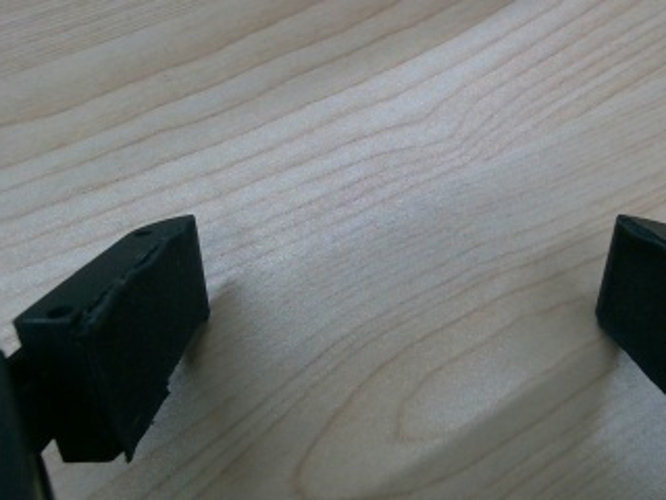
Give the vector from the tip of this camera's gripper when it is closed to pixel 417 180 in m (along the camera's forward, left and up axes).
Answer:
(0.005, -0.002, 0.020)

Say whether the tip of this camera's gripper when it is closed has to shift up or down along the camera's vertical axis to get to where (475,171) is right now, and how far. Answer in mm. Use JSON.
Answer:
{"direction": "up", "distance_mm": 22}

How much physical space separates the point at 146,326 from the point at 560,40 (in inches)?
5.38

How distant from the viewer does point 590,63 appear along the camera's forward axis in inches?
5.00

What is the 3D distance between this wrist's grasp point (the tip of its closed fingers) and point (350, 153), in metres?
0.03

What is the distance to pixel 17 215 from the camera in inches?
4.63

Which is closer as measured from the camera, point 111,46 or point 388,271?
point 388,271

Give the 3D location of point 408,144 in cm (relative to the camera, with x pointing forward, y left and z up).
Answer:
(12.0, -2.0, 2.8)

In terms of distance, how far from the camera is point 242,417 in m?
0.10

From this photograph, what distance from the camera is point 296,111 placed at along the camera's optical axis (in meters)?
0.12

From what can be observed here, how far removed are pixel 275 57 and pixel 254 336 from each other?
3.20 inches

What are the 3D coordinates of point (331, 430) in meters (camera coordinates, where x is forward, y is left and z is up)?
(0.094, 0.000, -0.037)

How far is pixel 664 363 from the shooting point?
0.236 feet

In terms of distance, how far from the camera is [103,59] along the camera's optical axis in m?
0.14

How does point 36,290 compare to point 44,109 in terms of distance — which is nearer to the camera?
point 36,290

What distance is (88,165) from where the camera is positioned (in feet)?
0.40

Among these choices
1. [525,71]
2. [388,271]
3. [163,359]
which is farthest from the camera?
[525,71]

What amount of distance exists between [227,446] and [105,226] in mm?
61

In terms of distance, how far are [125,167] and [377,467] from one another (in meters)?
0.10

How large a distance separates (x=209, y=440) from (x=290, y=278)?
3.8 cm

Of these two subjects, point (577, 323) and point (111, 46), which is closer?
point (577, 323)

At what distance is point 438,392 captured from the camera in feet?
0.31

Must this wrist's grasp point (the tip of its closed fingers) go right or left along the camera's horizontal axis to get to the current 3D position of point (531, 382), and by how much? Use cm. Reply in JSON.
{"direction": "right", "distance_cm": 2.3}

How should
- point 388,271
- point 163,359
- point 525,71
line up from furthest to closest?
point 525,71 > point 388,271 > point 163,359

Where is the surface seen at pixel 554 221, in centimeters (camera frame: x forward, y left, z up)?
(10.9, -5.6, 0.7)

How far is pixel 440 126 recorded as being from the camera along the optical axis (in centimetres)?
12.1

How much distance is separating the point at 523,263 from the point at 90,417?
9.1cm
